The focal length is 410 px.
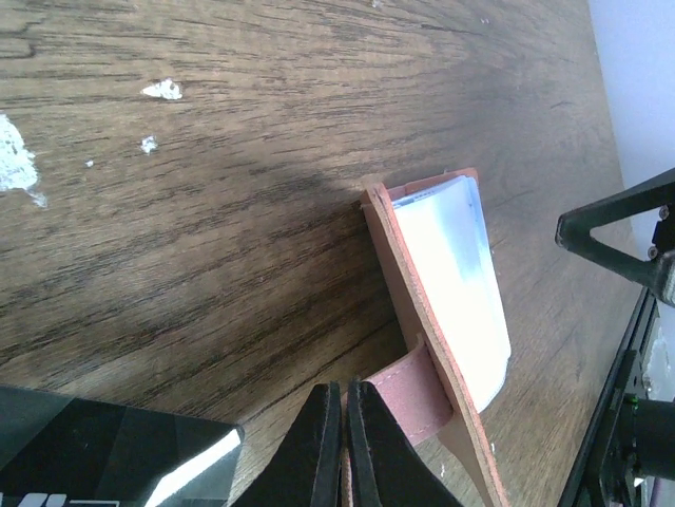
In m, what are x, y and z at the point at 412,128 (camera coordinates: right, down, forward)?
(0.033, -0.060, 0.192)

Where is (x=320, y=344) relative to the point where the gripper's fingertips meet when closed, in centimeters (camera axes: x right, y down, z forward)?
(-0.8, -0.6, 4.2)

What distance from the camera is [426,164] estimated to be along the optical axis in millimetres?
196

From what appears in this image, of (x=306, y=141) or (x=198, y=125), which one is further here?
(x=306, y=141)

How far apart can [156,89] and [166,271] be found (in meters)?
0.048

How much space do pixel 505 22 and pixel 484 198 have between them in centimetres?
15.0

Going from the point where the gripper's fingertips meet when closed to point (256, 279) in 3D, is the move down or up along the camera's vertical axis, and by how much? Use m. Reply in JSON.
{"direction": "up", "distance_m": 0.028}

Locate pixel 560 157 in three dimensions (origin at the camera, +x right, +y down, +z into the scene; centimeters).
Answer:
(18.6, -8.4, 34.8)

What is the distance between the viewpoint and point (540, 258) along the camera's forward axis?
28.9 cm

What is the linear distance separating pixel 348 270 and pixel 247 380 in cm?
5.4

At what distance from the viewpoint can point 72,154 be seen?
92mm

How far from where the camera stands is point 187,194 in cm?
11.0

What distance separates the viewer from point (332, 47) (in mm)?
158

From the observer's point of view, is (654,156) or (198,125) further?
(654,156)

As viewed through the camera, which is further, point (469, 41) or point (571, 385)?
point (571, 385)

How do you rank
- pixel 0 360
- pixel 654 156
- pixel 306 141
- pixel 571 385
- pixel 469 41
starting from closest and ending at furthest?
pixel 0 360 → pixel 306 141 → pixel 469 41 → pixel 571 385 → pixel 654 156

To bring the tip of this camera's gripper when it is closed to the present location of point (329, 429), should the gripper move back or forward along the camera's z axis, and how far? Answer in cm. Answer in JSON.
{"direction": "back", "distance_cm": 2.4}

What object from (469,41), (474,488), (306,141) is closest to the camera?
(306,141)

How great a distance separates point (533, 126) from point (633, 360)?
10.60 inches

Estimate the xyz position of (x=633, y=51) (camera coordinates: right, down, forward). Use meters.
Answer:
(0.371, -0.261, 0.520)

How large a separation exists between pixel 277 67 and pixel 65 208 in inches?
3.20

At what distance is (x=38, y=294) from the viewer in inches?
3.34

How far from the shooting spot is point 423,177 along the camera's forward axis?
19.4cm

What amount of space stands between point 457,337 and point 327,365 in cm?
5.6

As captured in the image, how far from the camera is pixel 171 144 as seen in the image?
10.9 centimetres

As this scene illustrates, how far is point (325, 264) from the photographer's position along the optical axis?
0.469ft

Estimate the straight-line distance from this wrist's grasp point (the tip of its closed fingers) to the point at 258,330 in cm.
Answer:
3.9
